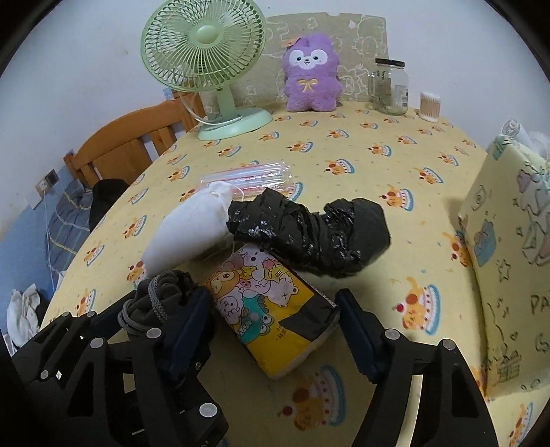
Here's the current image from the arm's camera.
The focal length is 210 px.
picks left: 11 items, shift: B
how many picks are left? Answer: There are 11 items left to pick.
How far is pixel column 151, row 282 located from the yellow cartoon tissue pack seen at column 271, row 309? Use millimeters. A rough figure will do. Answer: 75 millimeters
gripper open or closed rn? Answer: The gripper is open, with its fingers spread apart.
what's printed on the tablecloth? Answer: It has a repeating pattern of small cartoon figures on a pale yellow background.
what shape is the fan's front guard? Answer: The fan's guard is round.
